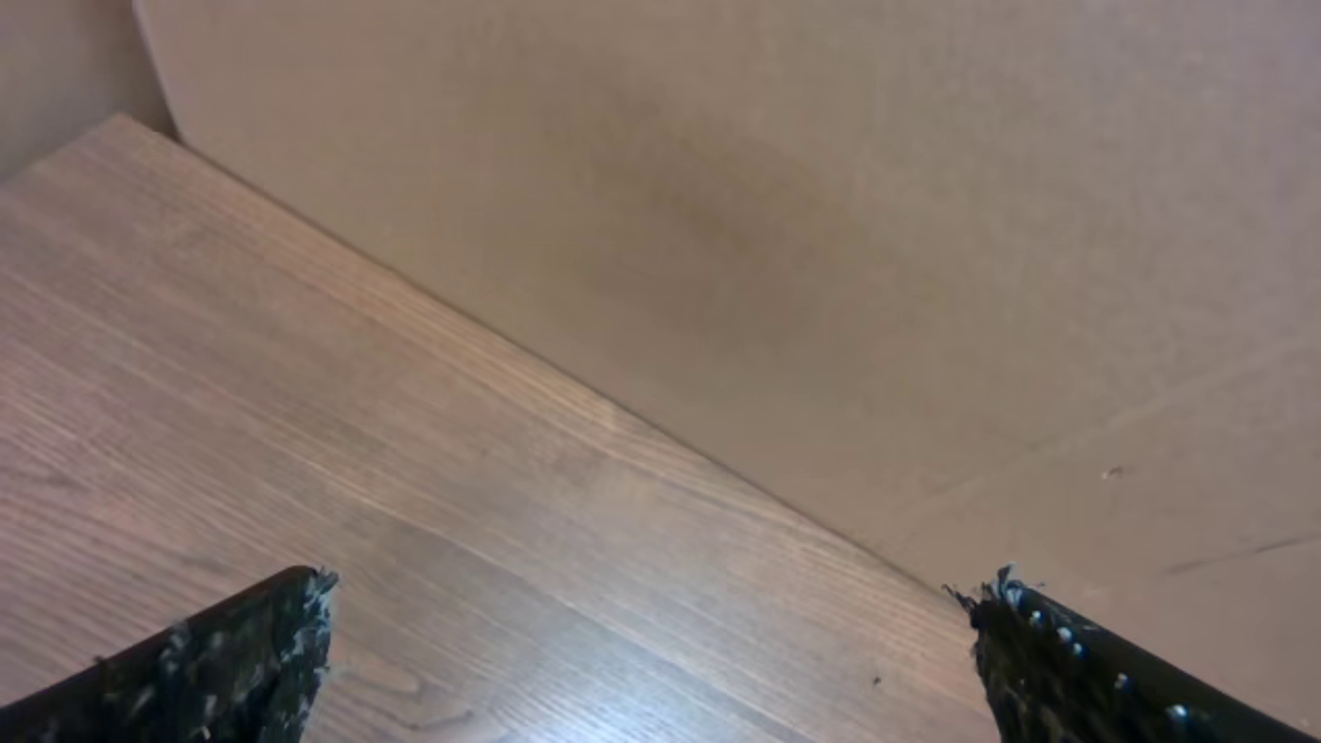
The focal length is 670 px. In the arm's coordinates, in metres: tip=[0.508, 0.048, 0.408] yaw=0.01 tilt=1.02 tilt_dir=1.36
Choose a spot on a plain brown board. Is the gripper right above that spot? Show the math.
Plain brown board: pixel (900, 236)
Where the gripper would land: (446, 720)
Offset right in the image ≈ 0.172 m
Offset up in the image ≈ 0.215 m
Image right, in the arm's axes = (cos(yaw), sin(yaw)) = (cos(0.01), sin(0.01)) = (1.000, 0.010)
Image up, in the arm's axes = (-sin(yaw), cos(yaw)) = (-0.010, 1.000)
Move = offset right * image right + offset up * image up = 0.172 * (1.000, 0.010) + 0.215 * (-0.010, 1.000) = (0.170, 0.217) m
New position = tip + move = (0.508, 0.048) + (0.170, 0.217) = (0.678, 0.265) m
Distance to move = sqrt(0.170^2 + 0.217^2) = 0.276 m
Lined up (within 0.02 m)? 0.276 >= 0.02, so no
